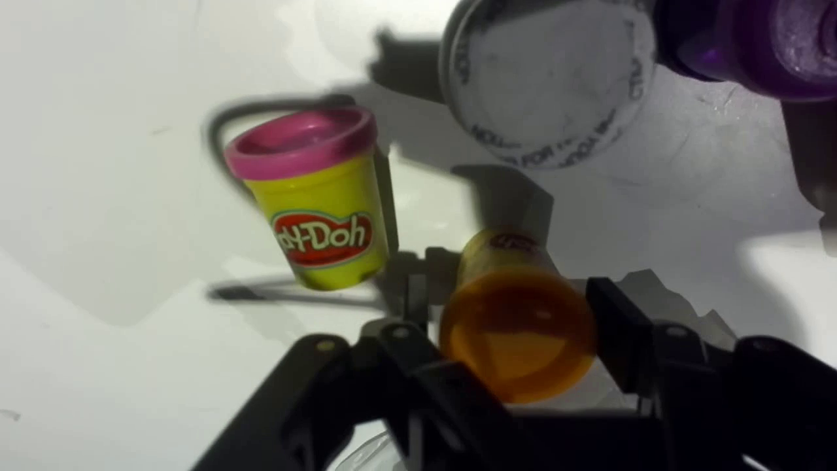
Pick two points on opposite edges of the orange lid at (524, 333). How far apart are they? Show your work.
True size ≈ 4.8 cm
Edge pixels: (466, 285), (579, 378)
Size in the image = sqrt((579 - 466)^2 + (378 - 285)^2) = 146 px
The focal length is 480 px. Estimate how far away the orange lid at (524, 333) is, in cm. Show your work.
Distance = focal length * true size / size in the image = 480 * 4.8 / 146 = 15.8 cm
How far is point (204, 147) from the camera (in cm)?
19.6
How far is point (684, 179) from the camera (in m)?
0.18
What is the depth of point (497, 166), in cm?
18.9
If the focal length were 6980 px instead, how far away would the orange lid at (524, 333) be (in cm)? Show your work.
Distance = focal length * true size / size in the image = 6980 * 4.8 / 146 = 229.5 cm
